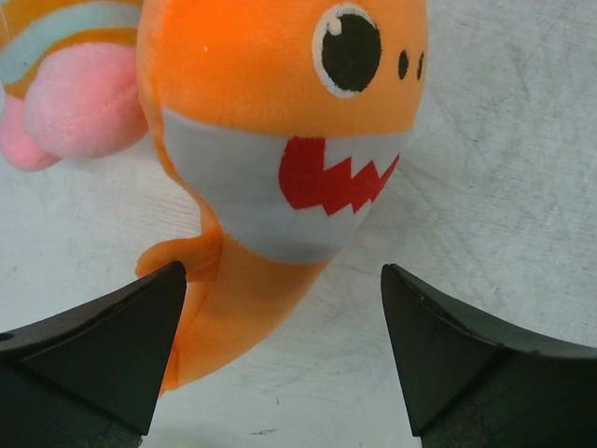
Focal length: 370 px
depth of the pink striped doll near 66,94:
123 mm
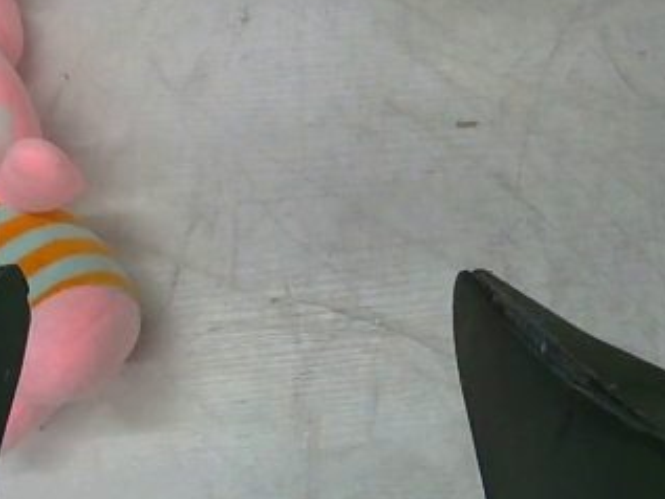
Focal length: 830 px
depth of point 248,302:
377 mm
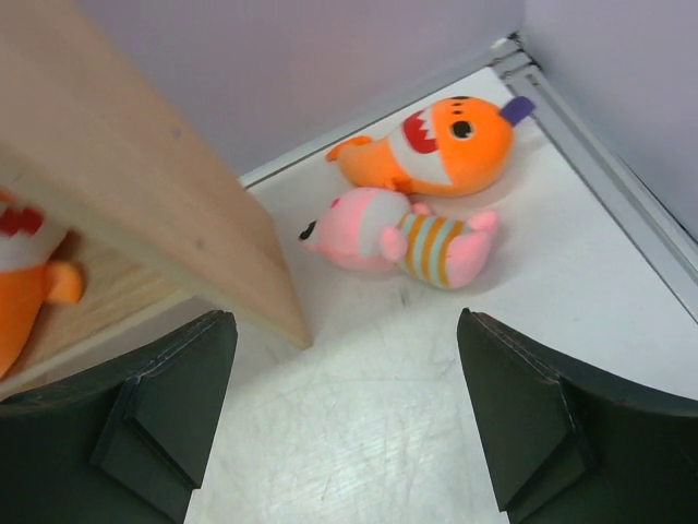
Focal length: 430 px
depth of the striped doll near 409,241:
427 mm
